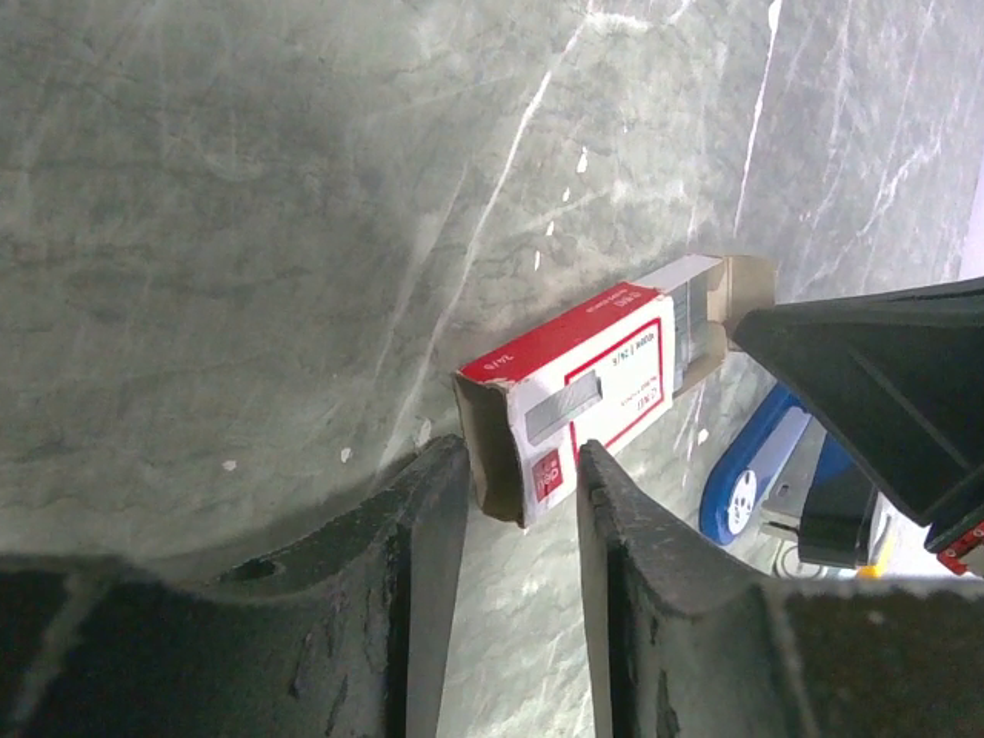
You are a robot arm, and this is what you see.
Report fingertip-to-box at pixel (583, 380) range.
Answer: 2.4 centimeters
